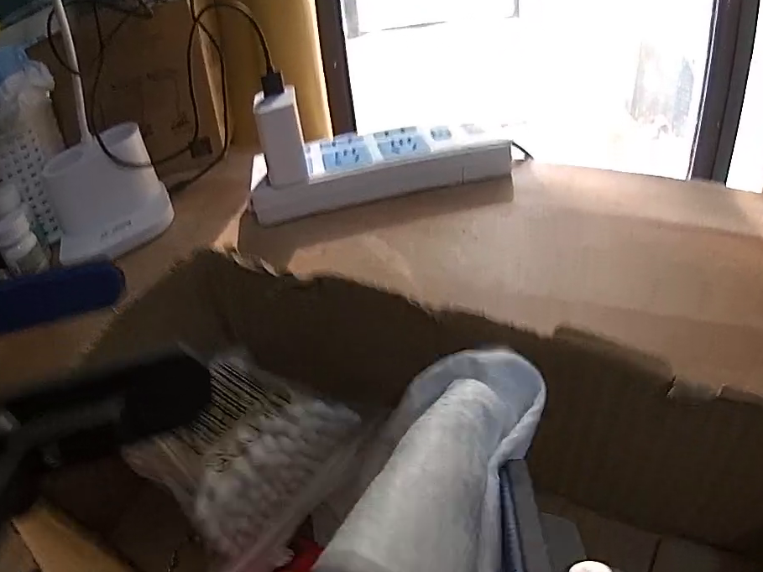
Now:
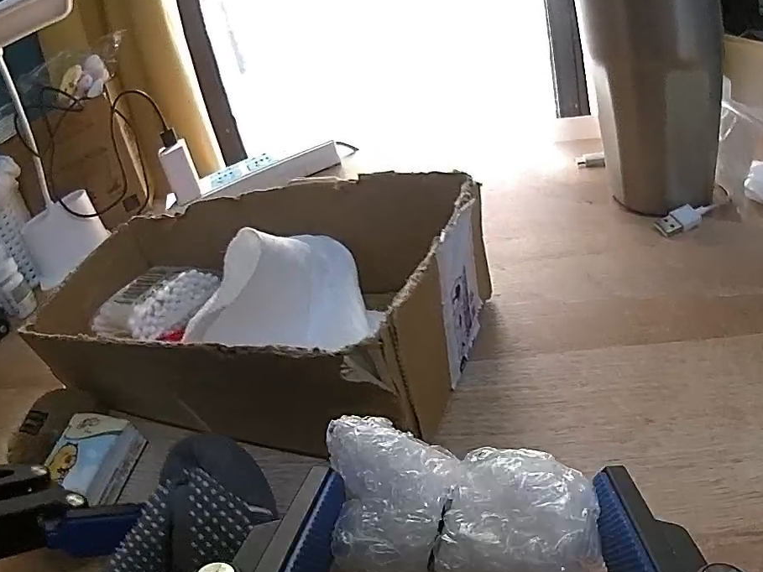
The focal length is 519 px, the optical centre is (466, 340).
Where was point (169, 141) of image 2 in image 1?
[272, 88]
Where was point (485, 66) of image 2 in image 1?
[631, 55]
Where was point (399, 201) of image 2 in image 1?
out of view
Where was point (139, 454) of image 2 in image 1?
out of view
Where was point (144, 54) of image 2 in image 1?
out of view
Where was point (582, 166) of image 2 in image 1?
out of view
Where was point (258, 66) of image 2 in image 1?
out of view
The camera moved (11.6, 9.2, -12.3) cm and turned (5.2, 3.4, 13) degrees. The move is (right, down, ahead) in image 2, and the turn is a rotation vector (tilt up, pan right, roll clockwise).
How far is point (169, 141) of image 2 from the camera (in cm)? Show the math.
In image 1: (272, 88)
Lens distortion: too large to triangulate
Depth ≈ 42.3 cm
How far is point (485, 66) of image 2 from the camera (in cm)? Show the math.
In image 1: (631, 55)
Lens distortion: too large to triangulate
Depth ≈ 119.0 cm
